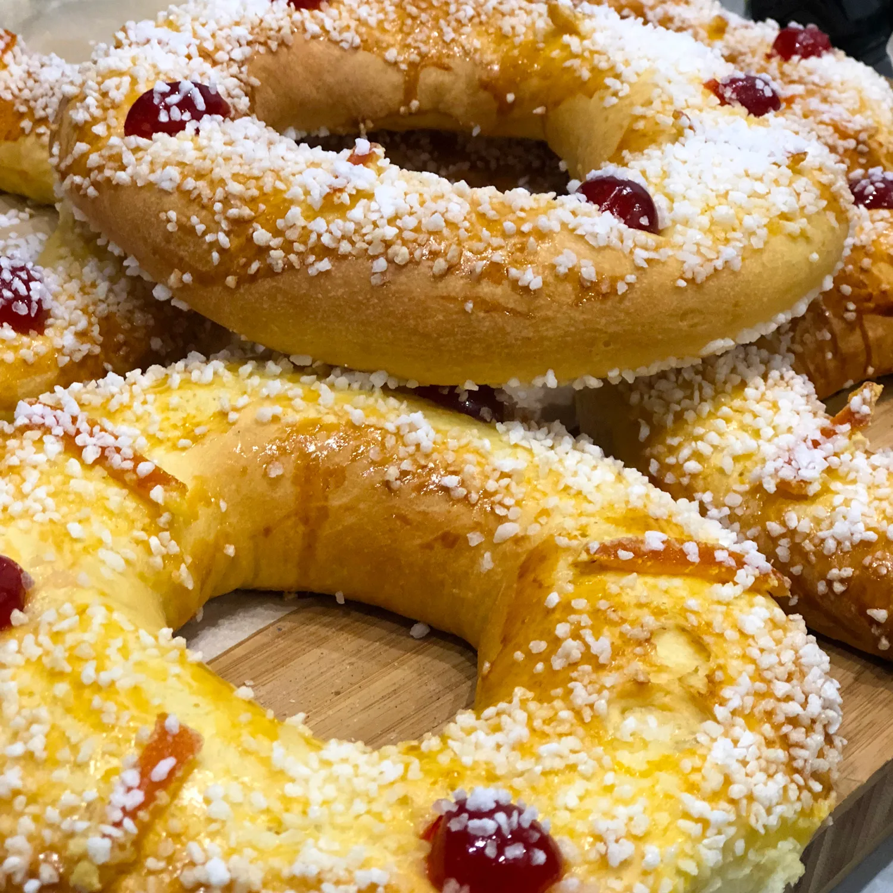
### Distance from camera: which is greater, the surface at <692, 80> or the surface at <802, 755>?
The surface at <692, 80>

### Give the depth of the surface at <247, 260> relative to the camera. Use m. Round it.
0.30 m

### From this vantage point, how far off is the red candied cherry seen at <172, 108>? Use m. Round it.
0.32 m

